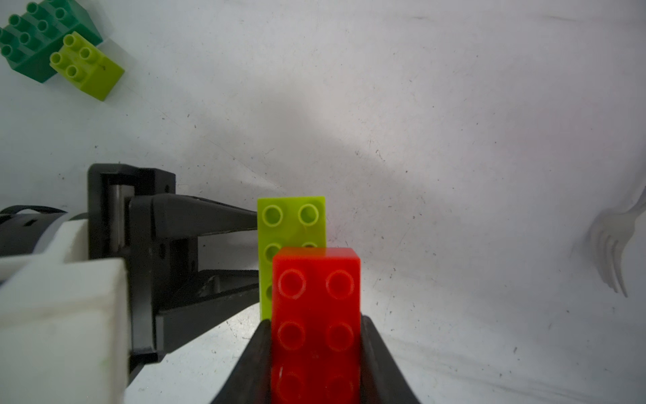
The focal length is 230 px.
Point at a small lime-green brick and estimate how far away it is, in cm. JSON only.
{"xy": [90, 68], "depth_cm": 17.5}
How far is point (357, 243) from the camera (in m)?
0.182
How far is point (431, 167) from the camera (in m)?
0.184
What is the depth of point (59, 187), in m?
0.187
